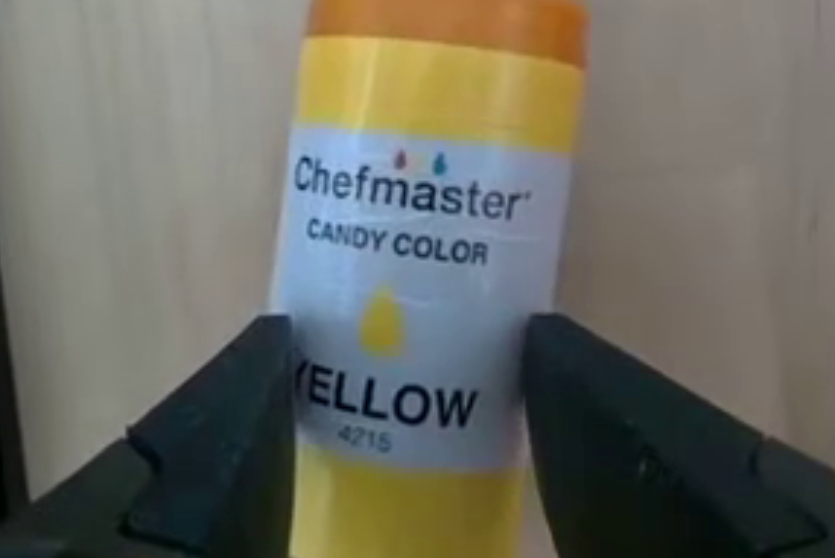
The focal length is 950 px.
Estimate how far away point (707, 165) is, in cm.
11.1
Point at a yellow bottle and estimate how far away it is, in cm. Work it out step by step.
Position in the image: (430, 249)
Edges: (293, 127), (571, 164)
Apparent size = √((571 − 293)² + (164 − 127)²) = 280 px
True size ≈ 2.9 cm
Depth = focal length × true size / apparent size = 950 × 2.9 / 280 = 9.8 cm
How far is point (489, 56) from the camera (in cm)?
9.1
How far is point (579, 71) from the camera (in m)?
0.10
